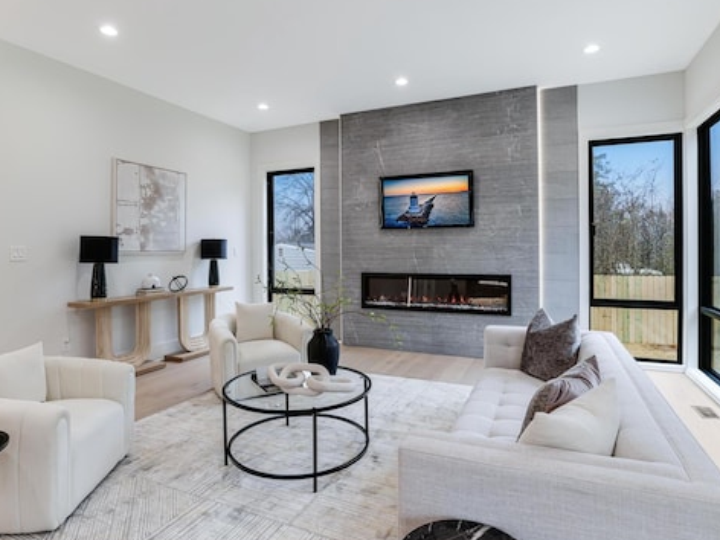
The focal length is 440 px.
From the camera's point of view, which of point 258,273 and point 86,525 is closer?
point 86,525

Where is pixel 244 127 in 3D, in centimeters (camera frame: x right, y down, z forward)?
(-168, -210, 632)

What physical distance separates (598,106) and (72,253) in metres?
5.56

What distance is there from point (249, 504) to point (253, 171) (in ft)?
17.2

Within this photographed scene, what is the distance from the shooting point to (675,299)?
442 cm

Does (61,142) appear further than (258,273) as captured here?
No

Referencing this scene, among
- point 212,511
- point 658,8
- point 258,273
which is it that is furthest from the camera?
point 258,273

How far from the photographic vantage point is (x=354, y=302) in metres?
5.68

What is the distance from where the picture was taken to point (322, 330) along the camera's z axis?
10.0ft

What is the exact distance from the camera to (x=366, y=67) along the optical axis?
13.7ft

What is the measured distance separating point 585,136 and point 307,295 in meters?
4.00

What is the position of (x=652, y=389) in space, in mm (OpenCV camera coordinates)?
(1284, 522, 1934)

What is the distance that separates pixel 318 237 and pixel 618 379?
4570 millimetres

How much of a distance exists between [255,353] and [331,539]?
1.98 meters

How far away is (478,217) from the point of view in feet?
16.3

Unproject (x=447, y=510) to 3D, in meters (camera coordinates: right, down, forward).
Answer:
(0.27, 0.74, 1.38)

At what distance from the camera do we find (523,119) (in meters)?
4.71

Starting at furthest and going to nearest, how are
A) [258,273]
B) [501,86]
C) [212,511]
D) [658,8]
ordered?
[258,273]
[501,86]
[658,8]
[212,511]

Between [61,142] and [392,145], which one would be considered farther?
[392,145]

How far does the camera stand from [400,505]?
4.69 feet

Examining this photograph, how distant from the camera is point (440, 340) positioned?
5208 millimetres

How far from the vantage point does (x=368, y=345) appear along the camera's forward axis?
5.60 metres

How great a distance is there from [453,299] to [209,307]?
3.00 m
